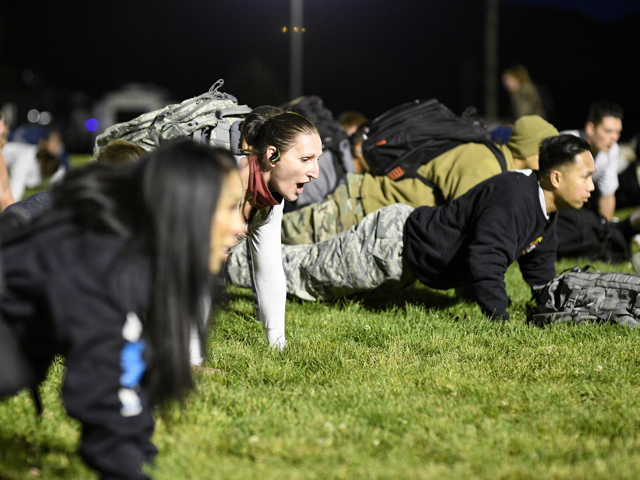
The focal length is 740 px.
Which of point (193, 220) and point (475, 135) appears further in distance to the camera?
point (475, 135)

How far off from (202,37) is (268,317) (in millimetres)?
68129

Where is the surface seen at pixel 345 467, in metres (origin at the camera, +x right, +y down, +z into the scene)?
(0.10, 0.87, 2.86)

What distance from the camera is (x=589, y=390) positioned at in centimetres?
387

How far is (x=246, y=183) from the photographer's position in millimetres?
4191

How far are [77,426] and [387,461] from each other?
1.40 meters

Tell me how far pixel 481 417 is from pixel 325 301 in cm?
261

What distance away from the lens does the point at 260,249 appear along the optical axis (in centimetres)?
451

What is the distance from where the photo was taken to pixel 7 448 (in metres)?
3.06

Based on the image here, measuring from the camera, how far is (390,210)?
5.79 meters

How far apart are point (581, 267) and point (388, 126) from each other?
6.73 ft

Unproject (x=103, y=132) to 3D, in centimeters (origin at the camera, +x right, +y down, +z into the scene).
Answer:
(-149, -74, 507)

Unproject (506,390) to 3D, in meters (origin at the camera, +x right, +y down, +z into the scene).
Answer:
(0.96, 0.77, 3.87)

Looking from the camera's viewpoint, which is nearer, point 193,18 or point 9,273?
point 9,273

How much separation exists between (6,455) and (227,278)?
325cm

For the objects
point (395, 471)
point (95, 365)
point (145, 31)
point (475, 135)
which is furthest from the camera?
point (145, 31)

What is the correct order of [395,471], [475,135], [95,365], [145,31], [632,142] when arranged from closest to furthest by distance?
[95,365] → [395,471] → [475,135] → [632,142] → [145,31]

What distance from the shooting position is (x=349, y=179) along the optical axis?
22.8ft

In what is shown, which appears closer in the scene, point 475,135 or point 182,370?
point 182,370

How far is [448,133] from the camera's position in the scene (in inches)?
258

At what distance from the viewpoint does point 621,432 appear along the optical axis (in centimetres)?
330

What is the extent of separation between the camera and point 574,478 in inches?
109

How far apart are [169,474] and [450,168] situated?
13.9ft
